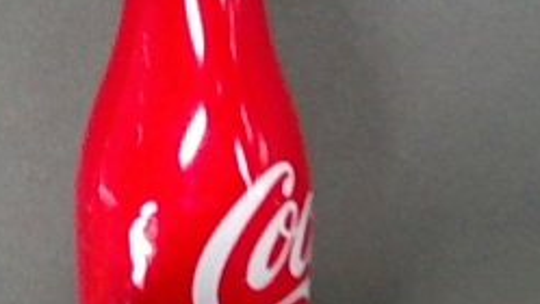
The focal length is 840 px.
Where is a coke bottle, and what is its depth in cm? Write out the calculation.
Location: (194, 281)
Edges: (76, 237), (311, 237)
Apparent span = 311 - 76 = 235 px
Physical span: about 4.9 cm
Depth = focal length * physical span / apparent span = 840 * 4.9 / 235 = 17.5 cm
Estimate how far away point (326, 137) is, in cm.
20.7
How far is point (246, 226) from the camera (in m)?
0.164
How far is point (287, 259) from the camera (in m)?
0.172
